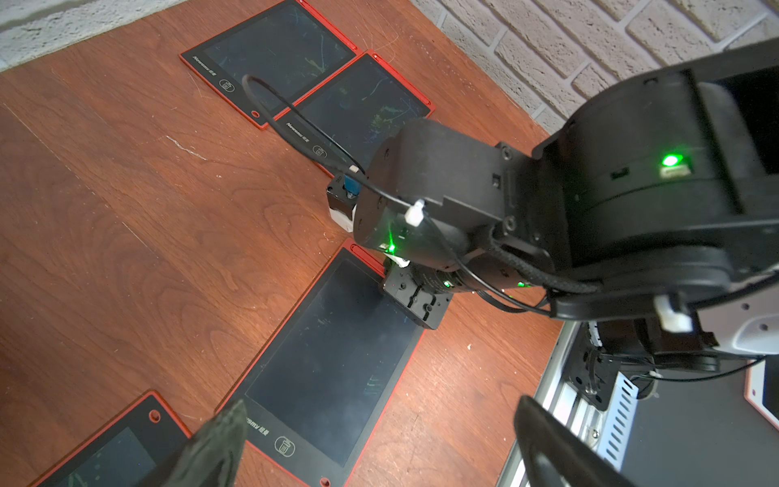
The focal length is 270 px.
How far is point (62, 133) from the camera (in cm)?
29.4
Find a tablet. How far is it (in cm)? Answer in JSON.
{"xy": [315, 388], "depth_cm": 28.7}
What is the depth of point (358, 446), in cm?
28.1
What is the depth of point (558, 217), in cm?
14.1
